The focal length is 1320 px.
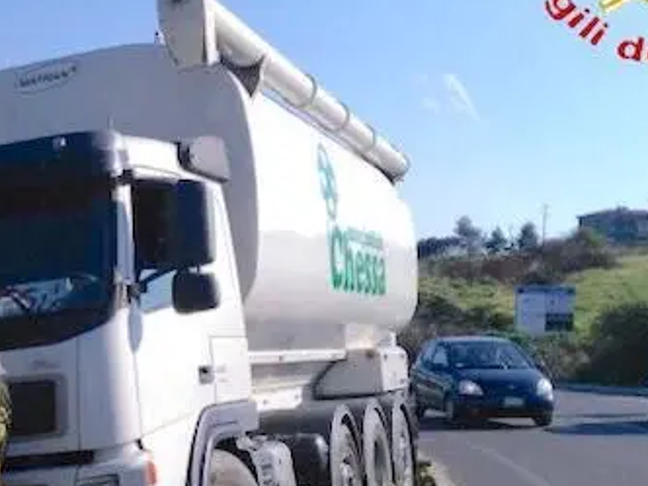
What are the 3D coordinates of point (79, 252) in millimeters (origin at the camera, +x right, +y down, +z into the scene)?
(-1137, 45, 6057)

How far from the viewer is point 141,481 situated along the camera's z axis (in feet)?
18.6

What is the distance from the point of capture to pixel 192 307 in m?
6.27

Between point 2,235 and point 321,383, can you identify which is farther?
point 321,383

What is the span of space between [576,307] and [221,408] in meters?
59.9

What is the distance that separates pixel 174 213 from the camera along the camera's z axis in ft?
20.6

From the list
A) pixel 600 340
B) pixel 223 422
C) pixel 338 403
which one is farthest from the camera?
pixel 600 340

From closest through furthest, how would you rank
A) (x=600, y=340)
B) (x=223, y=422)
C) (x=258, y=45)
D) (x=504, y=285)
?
(x=223, y=422)
(x=258, y=45)
(x=600, y=340)
(x=504, y=285)

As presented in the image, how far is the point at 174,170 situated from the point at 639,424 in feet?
62.8

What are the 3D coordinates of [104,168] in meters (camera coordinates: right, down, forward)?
(-1.02, -0.35, 6.08)

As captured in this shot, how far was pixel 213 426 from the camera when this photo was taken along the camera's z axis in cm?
691

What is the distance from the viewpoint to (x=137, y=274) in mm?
6173

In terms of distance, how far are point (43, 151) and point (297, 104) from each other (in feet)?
14.6

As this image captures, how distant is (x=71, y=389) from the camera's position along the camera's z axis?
570 centimetres

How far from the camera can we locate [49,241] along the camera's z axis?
240 inches

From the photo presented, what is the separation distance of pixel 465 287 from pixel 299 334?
67.3m

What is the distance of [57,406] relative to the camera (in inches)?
225

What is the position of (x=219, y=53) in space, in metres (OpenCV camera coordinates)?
(-0.66, -1.20, 8.34)

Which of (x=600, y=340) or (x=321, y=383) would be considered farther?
(x=600, y=340)

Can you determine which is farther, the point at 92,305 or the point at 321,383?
the point at 321,383

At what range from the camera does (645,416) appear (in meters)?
26.8

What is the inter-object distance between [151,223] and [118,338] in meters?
0.78

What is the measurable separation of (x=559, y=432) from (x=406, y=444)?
388 inches
